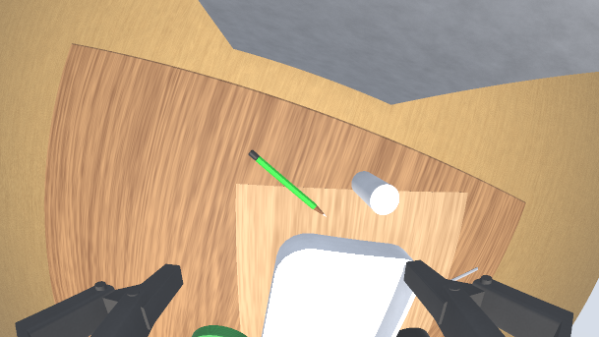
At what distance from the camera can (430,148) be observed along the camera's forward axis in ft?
4.163

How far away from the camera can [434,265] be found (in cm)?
34.2

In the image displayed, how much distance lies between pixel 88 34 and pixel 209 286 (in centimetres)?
169.9

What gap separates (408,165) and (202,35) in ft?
4.025

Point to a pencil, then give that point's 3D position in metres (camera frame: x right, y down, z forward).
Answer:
[284,182], at (-0.017, 0.016, 0.305)

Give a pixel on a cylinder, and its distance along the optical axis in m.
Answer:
[376, 193], 0.239 m

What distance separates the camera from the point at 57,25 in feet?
3.415

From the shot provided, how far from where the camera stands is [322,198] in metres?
0.318

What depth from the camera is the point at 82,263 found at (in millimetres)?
322

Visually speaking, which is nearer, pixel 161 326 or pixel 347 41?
pixel 161 326

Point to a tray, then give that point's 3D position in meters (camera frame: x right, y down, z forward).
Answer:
(336, 291), at (0.052, 0.172, 0.336)

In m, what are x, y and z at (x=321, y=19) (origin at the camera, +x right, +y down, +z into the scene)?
(0.054, -0.368, 0.571)

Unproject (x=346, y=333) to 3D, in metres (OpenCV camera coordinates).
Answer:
(0.074, 0.260, 0.351)

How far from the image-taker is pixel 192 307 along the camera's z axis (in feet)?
1.107

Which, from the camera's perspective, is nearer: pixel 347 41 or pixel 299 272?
pixel 299 272

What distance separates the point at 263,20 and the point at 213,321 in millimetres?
762

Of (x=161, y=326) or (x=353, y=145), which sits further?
(x=161, y=326)

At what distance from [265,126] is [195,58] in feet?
3.594

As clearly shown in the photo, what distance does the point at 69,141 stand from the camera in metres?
0.291

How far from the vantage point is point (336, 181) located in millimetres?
315
